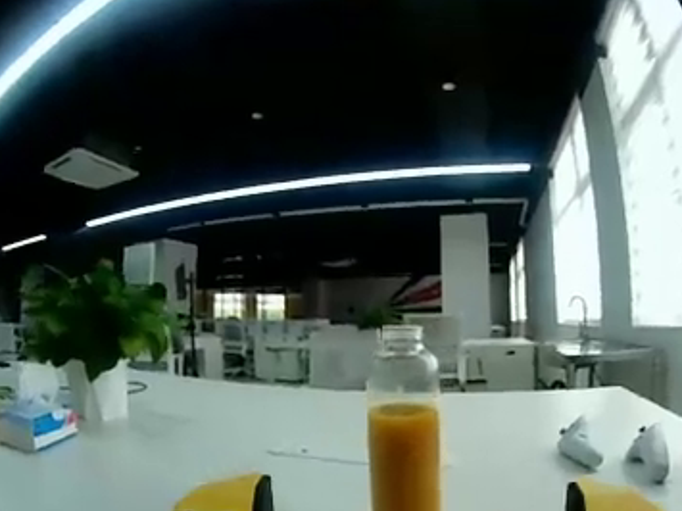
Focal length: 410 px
Looking at this photo, what's the depth of pixel 421,139, in feet? Format: JSON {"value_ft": 12.2}
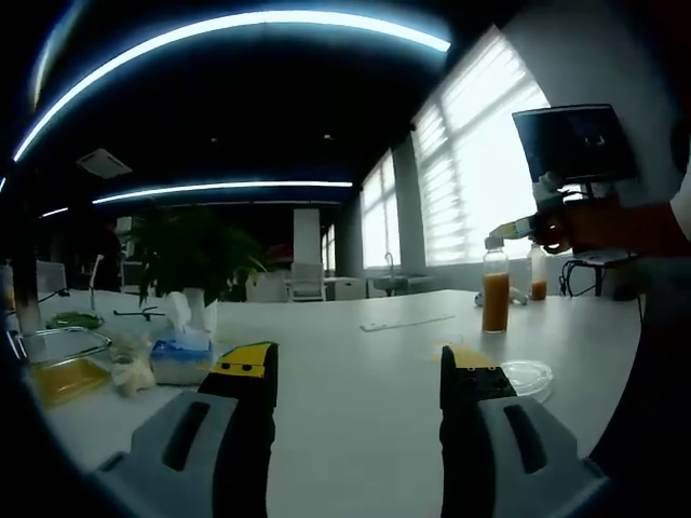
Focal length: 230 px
Looking at this photo, what's the depth of pixel 199,291, in feet? Format: JSON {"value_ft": 1.3}
